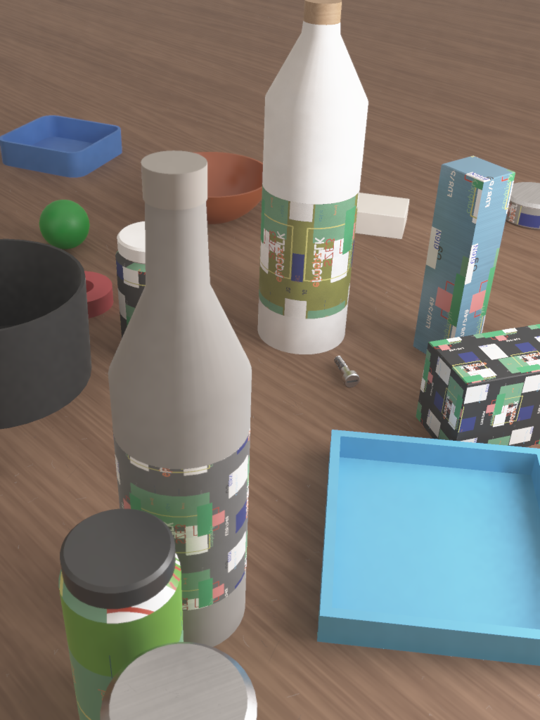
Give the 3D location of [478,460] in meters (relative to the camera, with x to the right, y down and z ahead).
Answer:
(0.165, 0.080, 0.654)

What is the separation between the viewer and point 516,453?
646 millimetres

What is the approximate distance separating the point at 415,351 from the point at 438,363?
0.143 m

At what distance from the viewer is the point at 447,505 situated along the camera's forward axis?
0.624 metres

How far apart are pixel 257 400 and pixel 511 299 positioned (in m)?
0.339

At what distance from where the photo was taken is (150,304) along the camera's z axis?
402mm

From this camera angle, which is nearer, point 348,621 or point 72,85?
point 348,621

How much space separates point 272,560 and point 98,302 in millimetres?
372

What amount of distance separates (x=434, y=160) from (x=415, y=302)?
454mm

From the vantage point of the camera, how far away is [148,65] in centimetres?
166.8

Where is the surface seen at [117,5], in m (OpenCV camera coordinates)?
(-0.398, -0.922, 2.147)

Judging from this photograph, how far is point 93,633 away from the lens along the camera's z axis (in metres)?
0.394

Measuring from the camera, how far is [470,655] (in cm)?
51.3

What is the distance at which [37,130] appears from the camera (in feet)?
4.104

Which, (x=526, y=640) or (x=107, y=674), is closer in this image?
(x=107, y=674)

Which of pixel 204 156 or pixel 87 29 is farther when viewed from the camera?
pixel 87 29

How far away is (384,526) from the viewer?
1.978 ft

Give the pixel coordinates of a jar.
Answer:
(117, 597)
